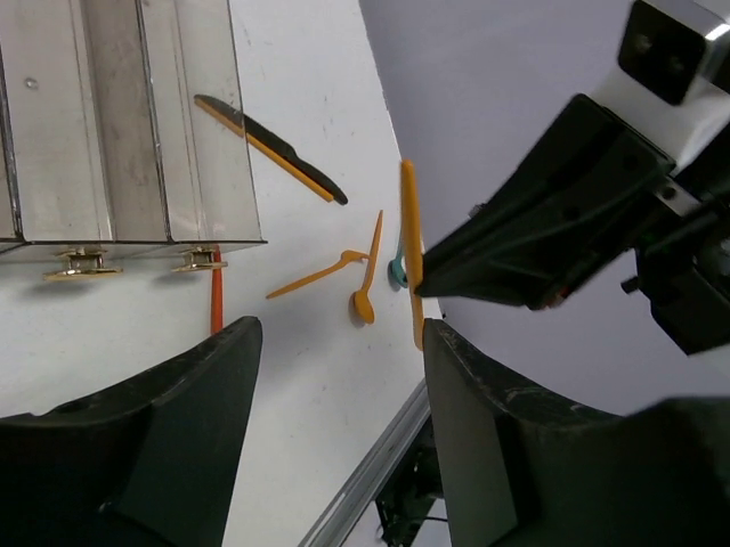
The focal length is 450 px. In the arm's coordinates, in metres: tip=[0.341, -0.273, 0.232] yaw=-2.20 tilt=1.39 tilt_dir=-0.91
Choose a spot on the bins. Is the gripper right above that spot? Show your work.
Bins: at (126, 127)
Going straight down, the gripper lands at: (46, 372)
Error right in the image ≈ -0.003 m
Error up in the image ≈ 0.156 m
Image right, in the arm's axes = (cos(yaw), sin(yaw)) = (cos(-2.20), sin(-2.20)) = (-0.589, -0.808)
Image up, in the arm's axes = (-sin(yaw), cos(yaw)) = (0.808, -0.589)
Move = error right × image right + error up × image up = -0.003 × (-0.589, -0.808) + 0.156 × (0.808, -0.589) = (0.128, -0.089) m
Goal = tip + move = (0.341, -0.273) + (0.128, -0.089) = (0.469, -0.362) m
Length of the move = √(0.128² + (-0.089)²) = 0.156 m
Lined up (within 0.02 m)? 0.156 ≥ 0.02, so no
